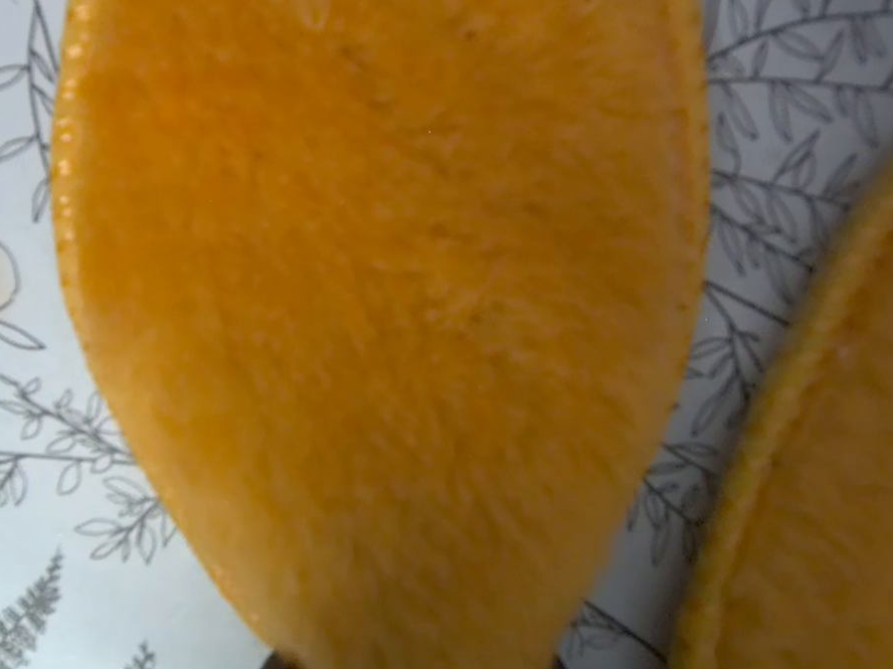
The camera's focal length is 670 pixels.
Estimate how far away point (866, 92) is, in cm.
8.1
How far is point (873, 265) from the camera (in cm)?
8.0
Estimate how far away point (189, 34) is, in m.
0.08
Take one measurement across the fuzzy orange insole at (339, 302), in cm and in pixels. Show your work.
True size ≈ 8.1 cm
Edge pixels: (68, 302), (695, 302)
Size in the image = 695 - 68 = 627 px
